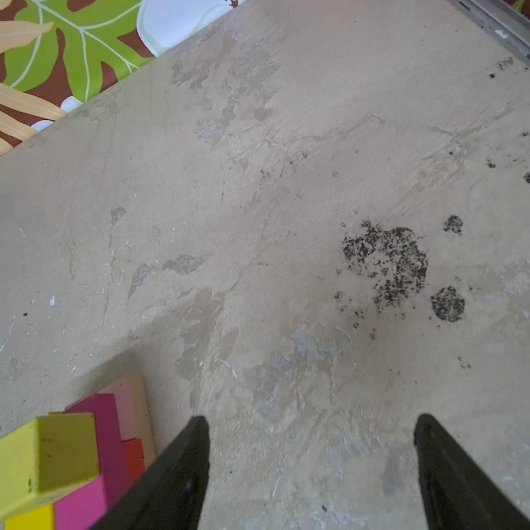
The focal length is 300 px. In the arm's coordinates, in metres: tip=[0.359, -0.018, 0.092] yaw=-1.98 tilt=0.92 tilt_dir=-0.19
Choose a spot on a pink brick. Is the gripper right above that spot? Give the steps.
Pink brick: pixel (85, 505)
Spot straight below the gripper: (345, 421)
Error right in the picture: about -0.121 m
Error up in the picture: about -0.034 m
Picture right, in the arm's axes = (cos(yaw), sin(yaw)) = (cos(-1.98), sin(-1.98)) = (-0.398, -0.917)
Picture up, in the arm's axes = (-sin(yaw), cos(yaw)) = (0.917, -0.398)
Move = error right * picture right + error up * picture up = -0.121 * (-0.398, -0.917) + (-0.034) * (0.917, -0.398) = (0.017, 0.124) m
New position = tip + move = (0.359, -0.018) + (0.017, 0.124) = (0.376, 0.106) m
Length of the move = sqrt(0.017^2 + 0.124^2) = 0.125 m
Lined up (within 0.02 m)? 0.125 >= 0.02, so no
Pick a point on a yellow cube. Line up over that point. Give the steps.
Yellow cube: pixel (41, 462)
Spot straight below the gripper: (345, 421)
Error right in the picture: about -0.118 m
Error up in the picture: about -0.013 m
Picture right, in the arm's axes = (cos(yaw), sin(yaw)) = (cos(-1.98), sin(-1.98)) = (-0.398, -0.917)
Picture up, in the arm's axes = (-sin(yaw), cos(yaw)) = (0.917, -0.398)
Move = error right * picture right + error up * picture up = -0.118 * (-0.398, -0.917) + (-0.013) * (0.917, -0.398) = (0.035, 0.113) m
New position = tip + move = (0.359, -0.018) + (0.035, 0.113) = (0.394, 0.095) m
Length of the move = sqrt(0.035^2 + 0.113^2) = 0.118 m
Lined up already (within 0.02 m)? 0.118 >= 0.02, so no
